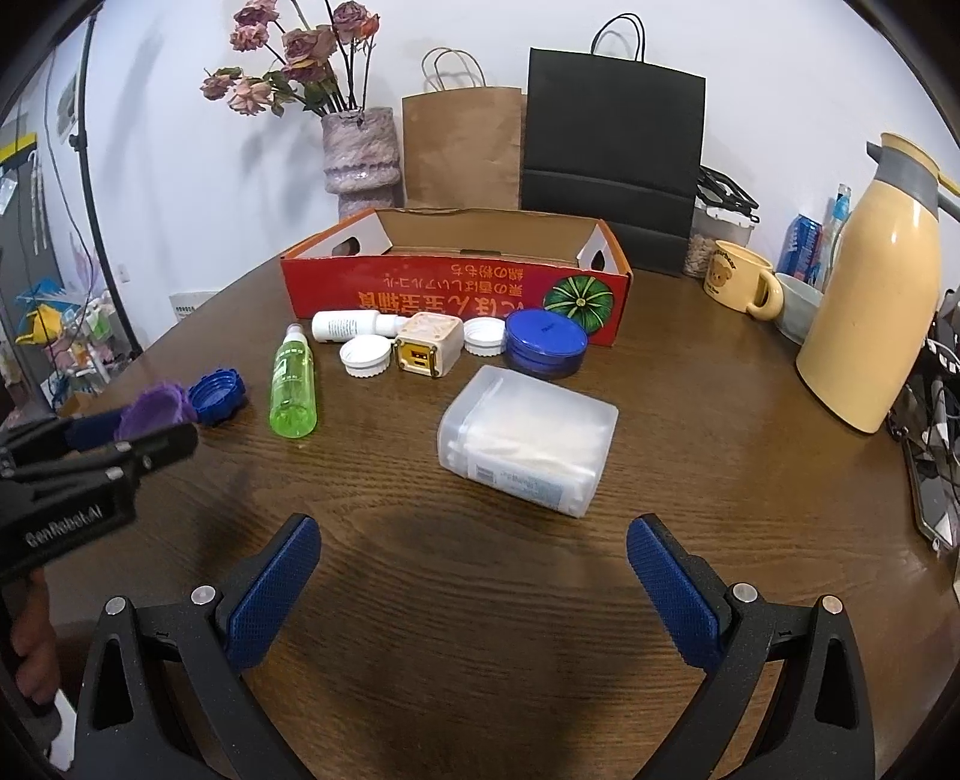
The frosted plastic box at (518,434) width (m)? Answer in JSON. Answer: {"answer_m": 0.082}
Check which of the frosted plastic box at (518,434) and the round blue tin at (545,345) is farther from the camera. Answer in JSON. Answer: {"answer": "round blue tin"}
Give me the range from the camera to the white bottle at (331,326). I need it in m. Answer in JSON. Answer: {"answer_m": 0.297}
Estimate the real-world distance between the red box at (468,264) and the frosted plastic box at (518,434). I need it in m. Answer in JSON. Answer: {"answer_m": 0.167}
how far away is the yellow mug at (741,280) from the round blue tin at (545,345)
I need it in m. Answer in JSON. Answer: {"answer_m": 0.348}
